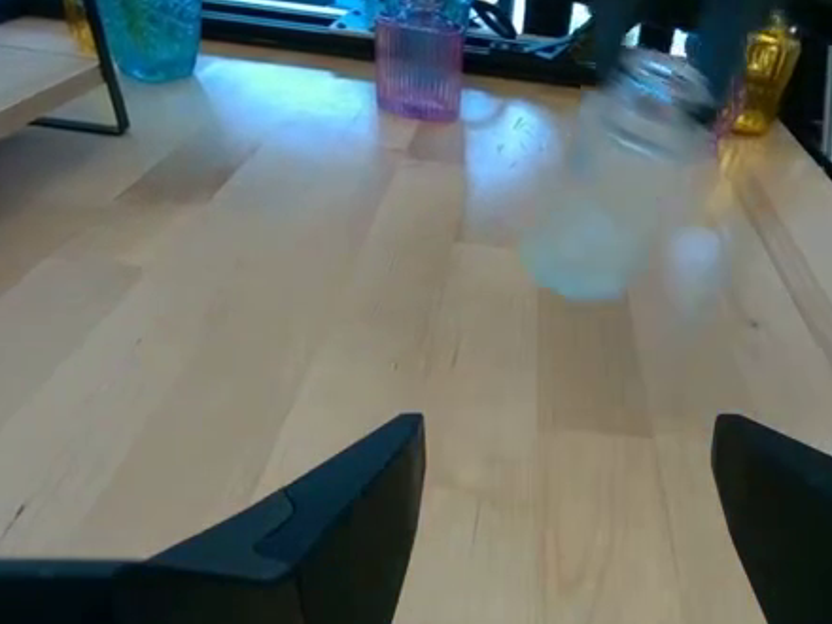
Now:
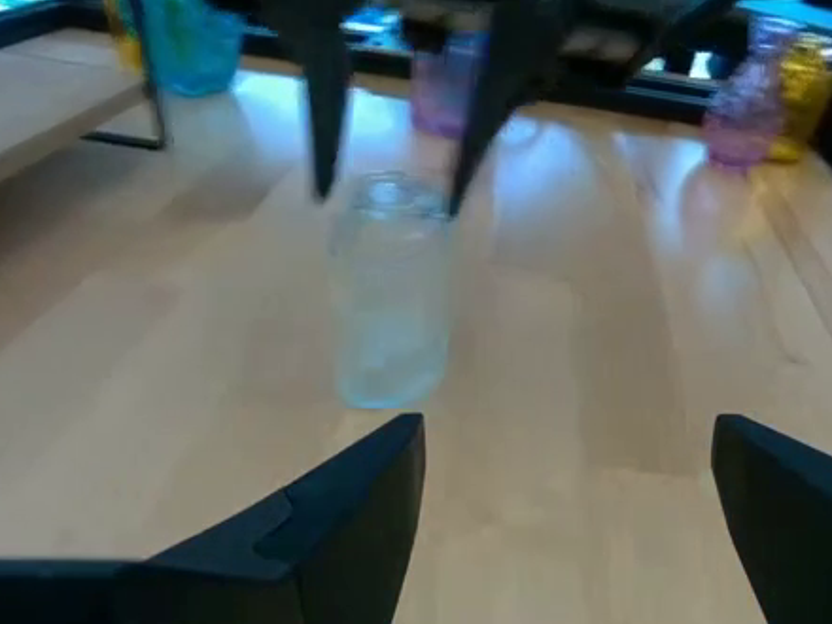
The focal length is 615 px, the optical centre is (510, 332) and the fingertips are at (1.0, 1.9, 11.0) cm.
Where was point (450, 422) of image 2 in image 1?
[411, 391]
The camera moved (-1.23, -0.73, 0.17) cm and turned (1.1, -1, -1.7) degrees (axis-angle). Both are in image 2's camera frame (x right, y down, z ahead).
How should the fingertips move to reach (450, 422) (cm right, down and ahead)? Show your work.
In image 1: (411, 391)
Lens distortion: small
Without the rotation = (411, 391) rotated by (-1.1, 1, 1.7) degrees = (420, 400)
Parallax in x = 420 − 450 = -30 px
Pixels from centre = 420 − 510 = -90 px
Depth = (focal length × move right − pixels from centre × move ahead) / parallax = (615 × (-1.23) − (-90) × 0.17) / (-30) = (-756.45 − (-15.3)) / (-30) = -741.15 / (-30) = 24.7 cm
Right of the camera = (x − centre x) × depth / focal length = (450 − 510) × 24.7 / 615 = -2.4 cm
Down from the camera = (y − centre y) × depth / focal length = (422 − 332) × 24.7 / 615 = 3.6 cm
Offset = (right, down, depth) − fingertips = (-2.4, 3.6, 24.7) − (1.0, 1.9, 11.0) = (-3.4, 1.7, 13.7) cm
Would the fingertips close on that exact spot? no
